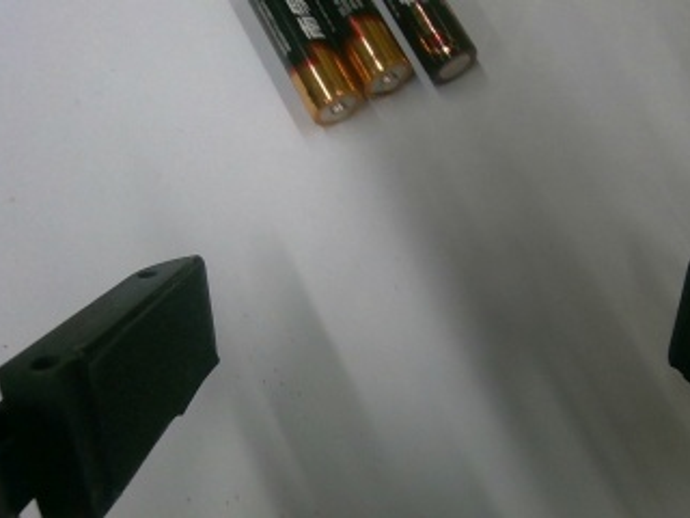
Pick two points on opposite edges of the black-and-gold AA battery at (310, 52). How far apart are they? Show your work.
True span ≈ 1.3 cm
Opposite edges: (286, 65), (332, 41)
Apparent span = sqrt((332 - 286)^2 + (65 - 41)^2) = 52 px
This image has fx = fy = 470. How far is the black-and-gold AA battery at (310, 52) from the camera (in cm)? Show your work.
Depth = focal length * true span / apparent span = 470 * 1.3 / 52 = 11.8 cm
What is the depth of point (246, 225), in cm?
12.2
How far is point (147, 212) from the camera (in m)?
0.12
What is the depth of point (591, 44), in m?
0.13
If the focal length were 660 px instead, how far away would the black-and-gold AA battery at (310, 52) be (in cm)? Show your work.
Depth = focal length * true span / apparent span = 660 * 1.3 / 52 = 16.5 cm
